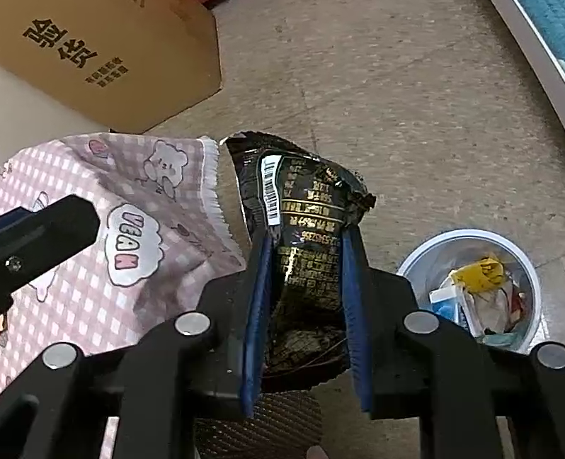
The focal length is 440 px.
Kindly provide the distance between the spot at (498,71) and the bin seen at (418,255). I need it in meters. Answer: Close to 0.547 m.
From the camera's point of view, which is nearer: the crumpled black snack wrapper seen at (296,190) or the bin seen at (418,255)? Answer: The crumpled black snack wrapper is nearer.
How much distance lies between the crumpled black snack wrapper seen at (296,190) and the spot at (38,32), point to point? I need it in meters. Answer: ~1.170 m
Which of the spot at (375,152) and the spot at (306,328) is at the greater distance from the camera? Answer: It would be the spot at (375,152).
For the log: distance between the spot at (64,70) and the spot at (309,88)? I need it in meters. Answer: About 0.733 m.
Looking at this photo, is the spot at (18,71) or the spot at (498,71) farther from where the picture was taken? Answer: The spot at (18,71), it's more distant.
